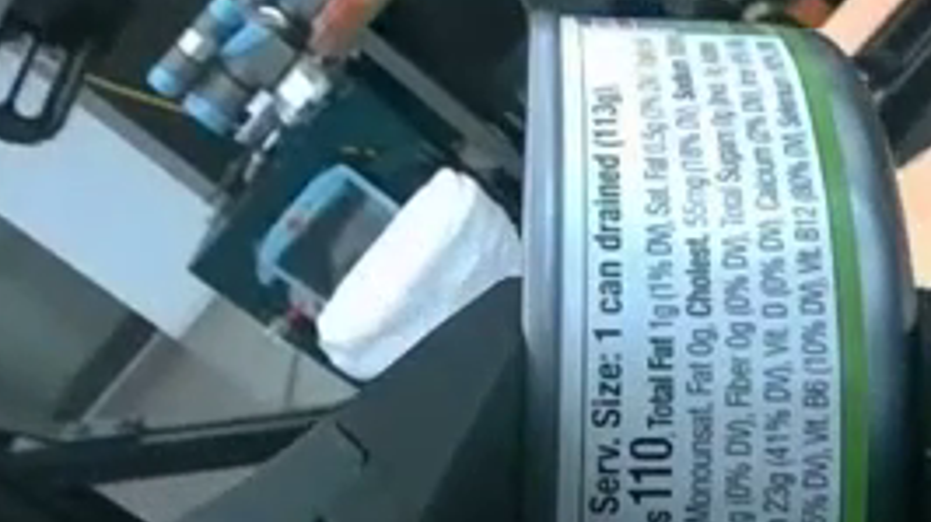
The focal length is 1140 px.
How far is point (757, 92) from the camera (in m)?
0.105
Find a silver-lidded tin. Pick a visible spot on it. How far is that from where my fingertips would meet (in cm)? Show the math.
Where the fingertips would meet: pixel (729, 324), depth ~ 10.9 cm
Silver-lidded tin: pixel (712, 218), depth ~ 9.4 cm
Ahead = object depth - fingertip depth = 9.4 - 10.9 = -1.5 cm
Right of the fingertips ~ -0.3 cm
Down from the fingertips ~ -1.1 cm
Distance = sqrt(ahead**2 + right**2 + down**2) = sqrt((-1.5)**2 + (-0.3)**2 + (-1.1)**2) = 1.9 cm
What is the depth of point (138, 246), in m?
4.791
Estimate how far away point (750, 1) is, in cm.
218.6
